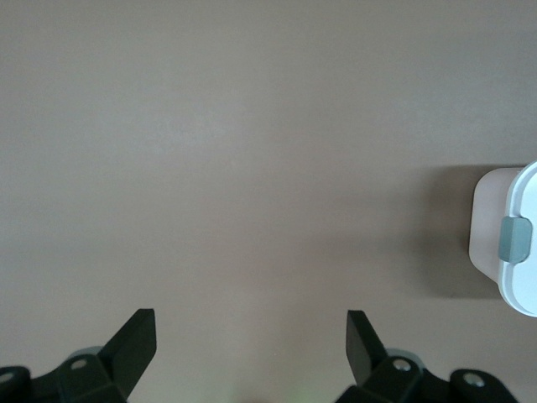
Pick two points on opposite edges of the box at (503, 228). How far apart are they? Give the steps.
Real size ≈ 20.7 cm
Opposite edges: (503, 168), (503, 298)
Size in the image = 298 − 168 = 130 px
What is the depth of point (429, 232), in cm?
61.4
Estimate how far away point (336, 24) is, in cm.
56.8
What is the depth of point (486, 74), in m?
0.571
